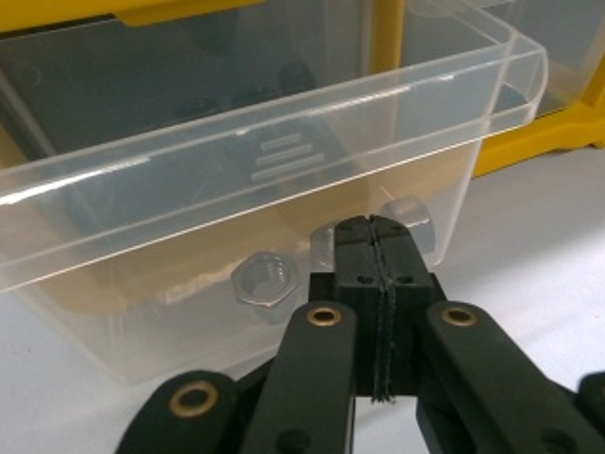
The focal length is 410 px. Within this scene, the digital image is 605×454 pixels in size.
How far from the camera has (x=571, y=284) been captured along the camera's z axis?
163 mm

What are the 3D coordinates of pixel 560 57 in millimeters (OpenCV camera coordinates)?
(116, -76, 177)

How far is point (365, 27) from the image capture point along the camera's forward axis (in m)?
0.128

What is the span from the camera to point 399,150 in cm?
8.0

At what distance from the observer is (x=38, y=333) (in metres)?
0.170

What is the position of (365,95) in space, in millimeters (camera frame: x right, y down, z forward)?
(11, -22, 69)

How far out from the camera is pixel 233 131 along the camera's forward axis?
6.4 centimetres

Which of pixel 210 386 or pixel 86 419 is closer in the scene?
pixel 210 386

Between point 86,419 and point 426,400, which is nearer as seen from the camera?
point 426,400

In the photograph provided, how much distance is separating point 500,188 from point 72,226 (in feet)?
0.636

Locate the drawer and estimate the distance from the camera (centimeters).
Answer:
(208, 178), 6.8 centimeters

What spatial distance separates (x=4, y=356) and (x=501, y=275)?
0.662ft

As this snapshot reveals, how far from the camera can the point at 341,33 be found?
0.127 metres

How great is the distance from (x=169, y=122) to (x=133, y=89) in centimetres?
1.4

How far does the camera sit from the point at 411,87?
0.071 metres

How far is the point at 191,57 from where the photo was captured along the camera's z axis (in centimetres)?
11.9

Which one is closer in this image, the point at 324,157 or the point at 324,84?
the point at 324,157
